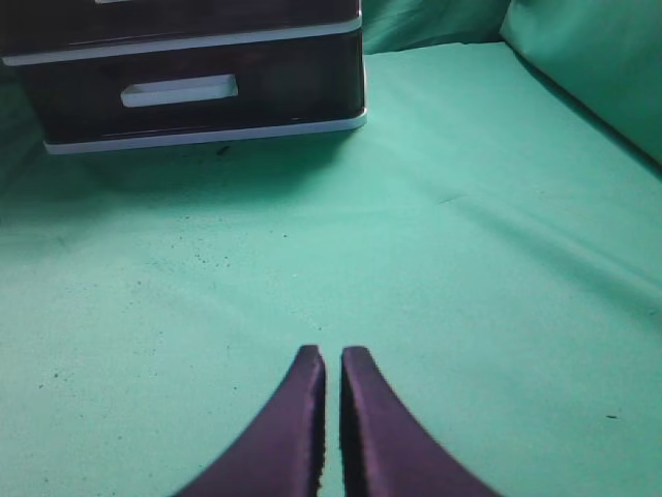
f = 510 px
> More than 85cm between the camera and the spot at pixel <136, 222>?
No.
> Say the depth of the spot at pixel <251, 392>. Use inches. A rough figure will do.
10in.
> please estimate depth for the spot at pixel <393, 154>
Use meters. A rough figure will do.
Depth: 0.43m.
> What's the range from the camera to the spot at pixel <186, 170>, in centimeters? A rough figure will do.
It's about 45cm away.
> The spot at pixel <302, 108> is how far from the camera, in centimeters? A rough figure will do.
The depth is 47cm.
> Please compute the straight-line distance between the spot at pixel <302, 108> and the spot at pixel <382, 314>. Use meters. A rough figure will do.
I get 0.25m.
